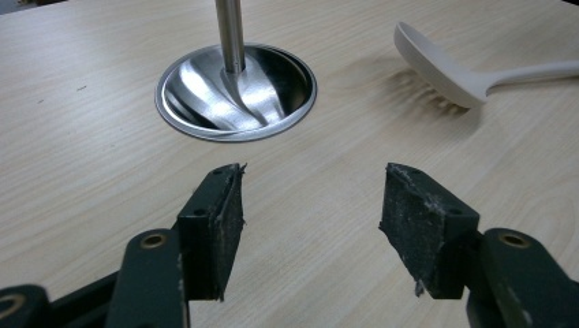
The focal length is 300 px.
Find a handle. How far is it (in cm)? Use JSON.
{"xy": [561, 69], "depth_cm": 30.7}
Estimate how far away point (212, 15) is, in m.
0.360
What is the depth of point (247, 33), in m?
0.336
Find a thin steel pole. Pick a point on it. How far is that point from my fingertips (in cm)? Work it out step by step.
Where the fingertips would meet: at (314, 183), depth ≈ 11.4 cm
Thin steel pole: at (230, 51), depth ≈ 24.1 cm
Ahead = object depth − fingertip depth = 24.1 − 11.4 = 12.7 cm
Right of the fingertips ≈ -5.8 cm
Down from the fingertips ≈ -10.0 cm
Total distance = √(ahead² + right² + down²) = √(12.7² + (-5.8)² + (-10.0)²) = 17.2 cm
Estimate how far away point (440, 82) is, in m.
0.243
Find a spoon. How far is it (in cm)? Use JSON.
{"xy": [447, 77], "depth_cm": 23.8}
